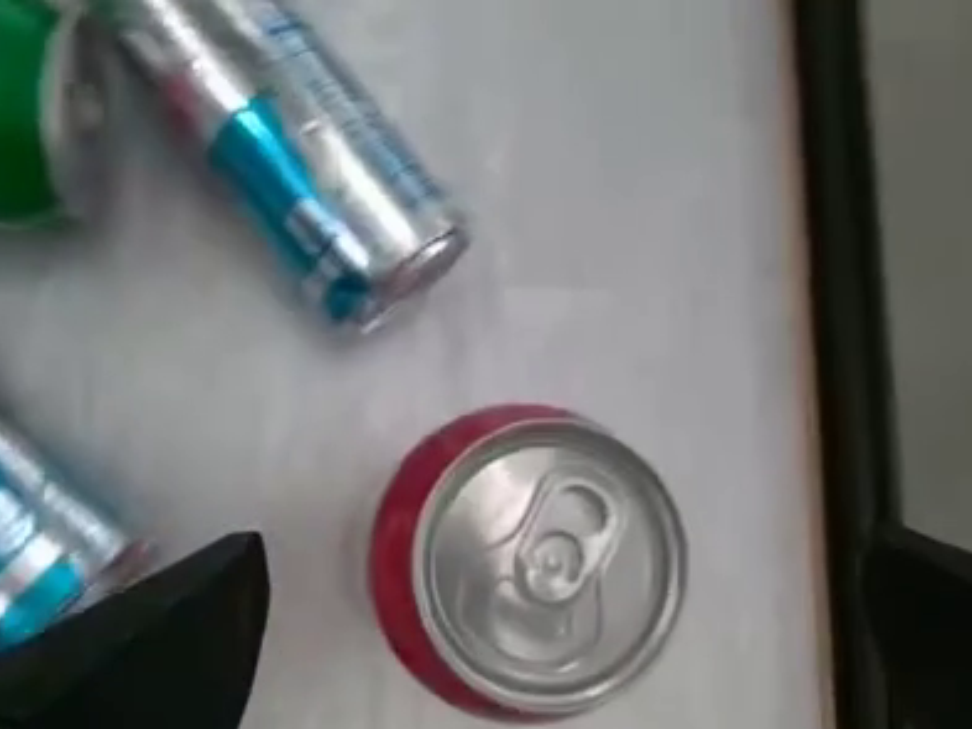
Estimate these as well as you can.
To drag the blue-and-silver can at (285, 124) away from the red can at (525, 542), should I pull it leftward in the picture?
Yes.
After swapping the red can at (525, 542) with the blue-and-silver can at (285, 124), is the red can at (525, 542) on the left or right side of the blue-and-silver can at (285, 124), as seen by the camera?
Left.
